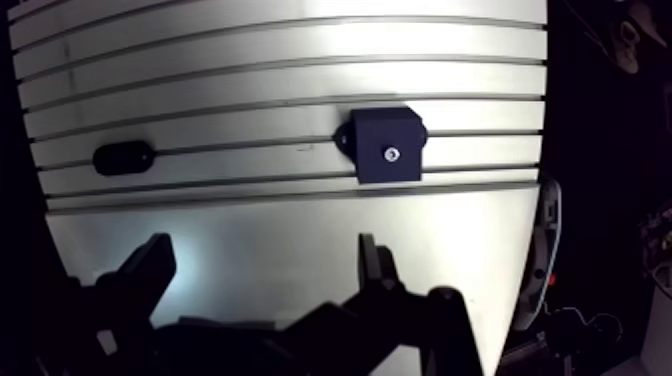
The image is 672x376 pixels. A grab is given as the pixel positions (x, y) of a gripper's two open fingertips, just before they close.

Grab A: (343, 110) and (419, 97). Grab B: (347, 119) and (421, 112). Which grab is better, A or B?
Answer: B

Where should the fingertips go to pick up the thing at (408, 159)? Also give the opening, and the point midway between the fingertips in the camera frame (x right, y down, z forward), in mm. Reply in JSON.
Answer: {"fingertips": [[348, 116], [423, 119]], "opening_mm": 89, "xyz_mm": [64, -94, 439]}

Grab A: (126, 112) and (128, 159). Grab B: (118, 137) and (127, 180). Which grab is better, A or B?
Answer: B

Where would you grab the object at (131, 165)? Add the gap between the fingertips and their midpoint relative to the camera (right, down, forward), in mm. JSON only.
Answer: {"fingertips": [[119, 138], [126, 178]], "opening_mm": 60, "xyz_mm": [-300, -57, 489]}

